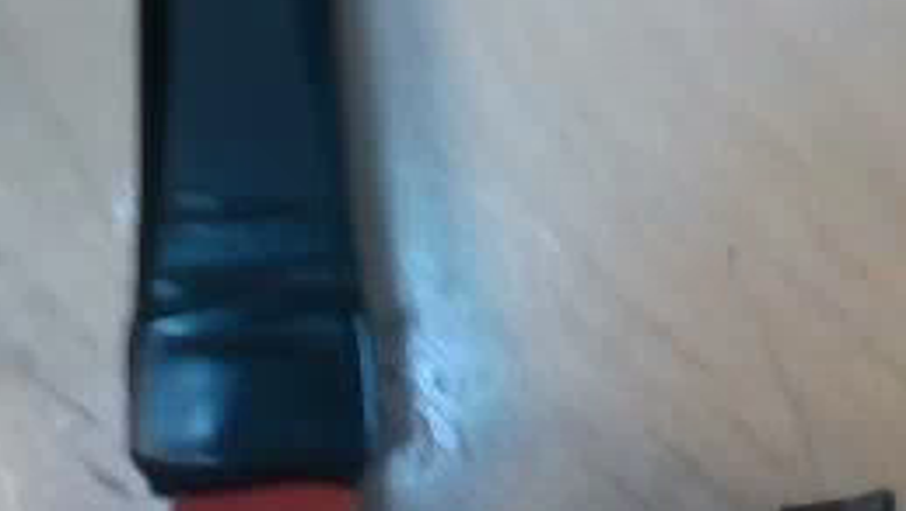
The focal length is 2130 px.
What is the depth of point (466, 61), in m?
0.238
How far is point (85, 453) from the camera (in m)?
0.244
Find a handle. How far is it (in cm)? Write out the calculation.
Location: (253, 344)
Edges: (145, 134), (340, 130)
Apparent span = sqrt((340 - 145)**2 + (134 - 130)**2) = 195 px
Actual span ~ 2.0 cm
Distance from the camera = focal length * actual span / apparent span = 2130 * 2.0 / 195 = 21.8 cm
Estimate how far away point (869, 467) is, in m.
0.230
